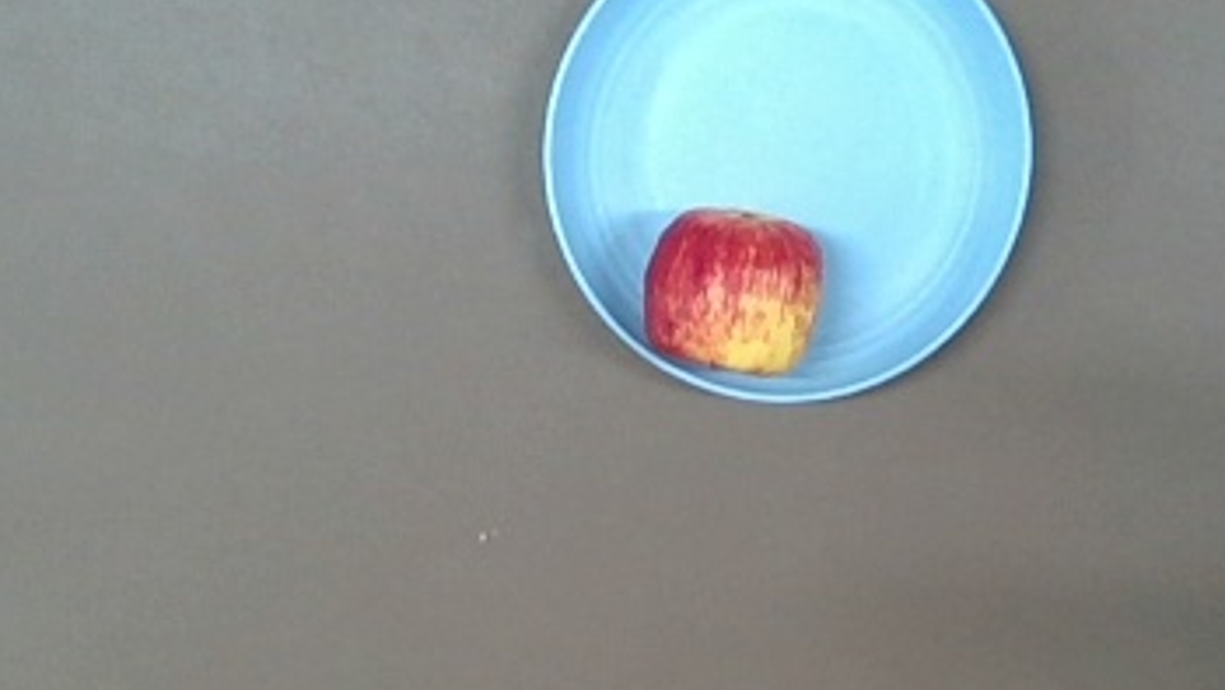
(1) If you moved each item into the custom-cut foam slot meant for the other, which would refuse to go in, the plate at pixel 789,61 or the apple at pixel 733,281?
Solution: the plate
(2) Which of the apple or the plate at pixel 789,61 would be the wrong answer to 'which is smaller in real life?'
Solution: the plate
